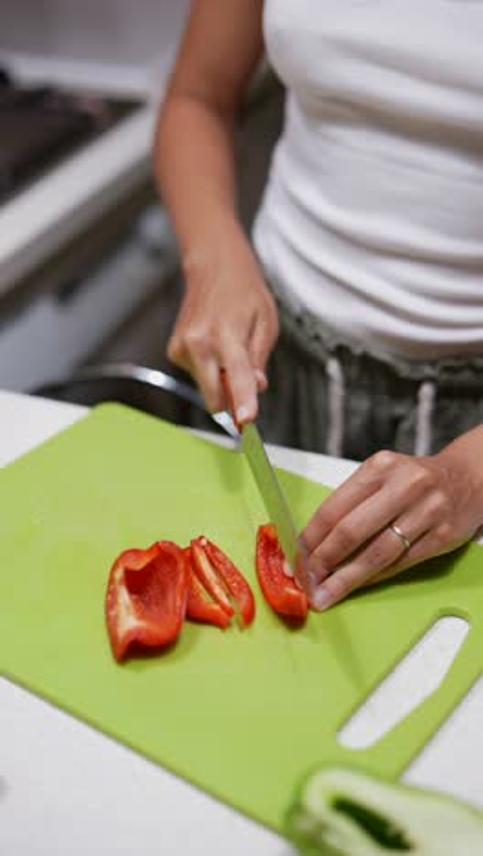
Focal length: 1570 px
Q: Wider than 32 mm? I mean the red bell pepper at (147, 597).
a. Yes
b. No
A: a
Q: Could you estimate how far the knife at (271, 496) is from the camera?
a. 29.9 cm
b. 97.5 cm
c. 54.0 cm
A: b
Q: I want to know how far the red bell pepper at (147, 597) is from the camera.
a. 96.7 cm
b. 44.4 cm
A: a
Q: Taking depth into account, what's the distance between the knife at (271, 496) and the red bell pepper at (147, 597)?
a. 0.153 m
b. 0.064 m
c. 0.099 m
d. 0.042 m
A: c
